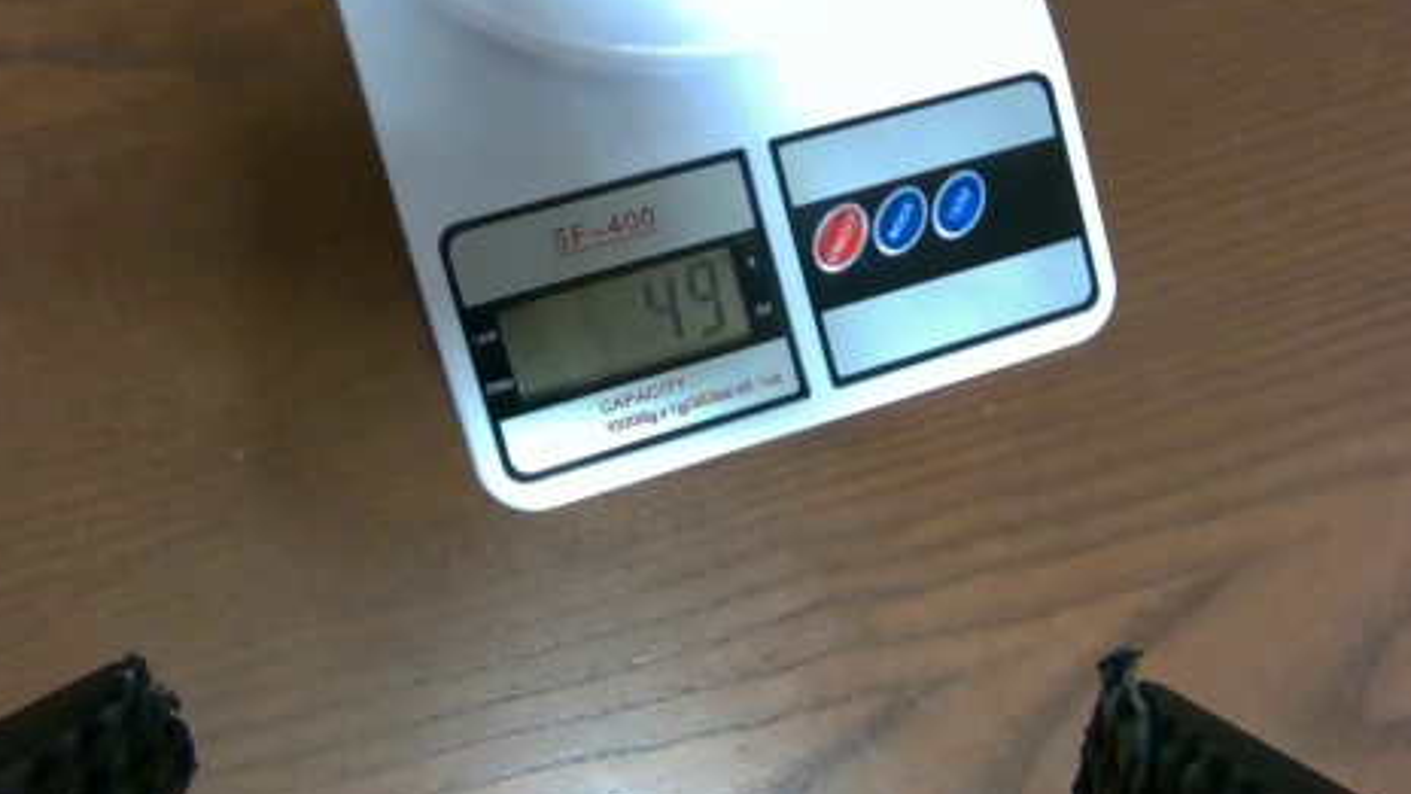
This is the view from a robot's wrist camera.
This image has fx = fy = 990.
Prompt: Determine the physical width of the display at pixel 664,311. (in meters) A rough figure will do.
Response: Roughly 0.02 meters.

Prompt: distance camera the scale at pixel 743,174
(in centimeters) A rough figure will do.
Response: Roughly 21 centimeters.

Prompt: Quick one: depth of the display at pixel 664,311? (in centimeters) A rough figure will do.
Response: Roughly 21 centimeters.

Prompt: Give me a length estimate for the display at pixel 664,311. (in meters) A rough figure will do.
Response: Roughly 0.05 meters.

